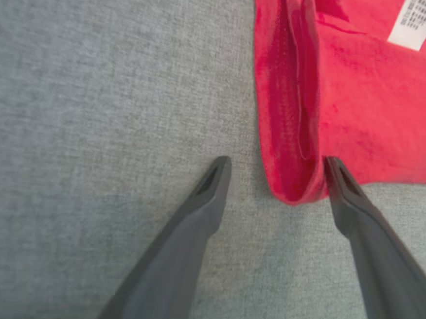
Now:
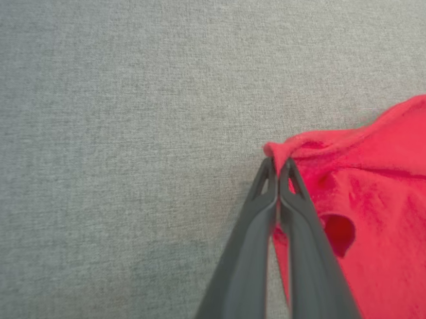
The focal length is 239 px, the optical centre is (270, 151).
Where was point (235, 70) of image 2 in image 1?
out of view
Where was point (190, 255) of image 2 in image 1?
[157, 28]
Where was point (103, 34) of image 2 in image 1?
out of view
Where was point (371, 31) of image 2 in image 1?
out of view
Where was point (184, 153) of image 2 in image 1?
out of view
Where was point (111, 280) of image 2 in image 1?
[34, 7]
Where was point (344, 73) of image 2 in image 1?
out of view
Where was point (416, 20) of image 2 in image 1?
out of view
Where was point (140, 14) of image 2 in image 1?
out of view
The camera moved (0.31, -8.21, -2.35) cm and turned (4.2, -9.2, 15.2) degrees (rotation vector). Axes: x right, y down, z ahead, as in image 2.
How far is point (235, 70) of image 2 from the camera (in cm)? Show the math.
In image 1: out of view, so can't triangulate
Depth ≈ 15.8 cm
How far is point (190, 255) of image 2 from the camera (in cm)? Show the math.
In image 1: (157, 28)
Lens distortion: small
Without the rotation = (157, 28) rotated by (-4.2, 9.2, -15.2) degrees = (180, 82)
Parallax in y = 82 - 255 = -173 px
Pixels from centre = 82 - 151 = -69 px
Depth = (focal length * move down - pixels from centre * move ahead) / parallax = (239 * (-8.21) - (-69) * (-2.35)) / (-173) = (-1962.19 - 162.15) / (-173) = -2124.34 / (-173) = 12.3 cm
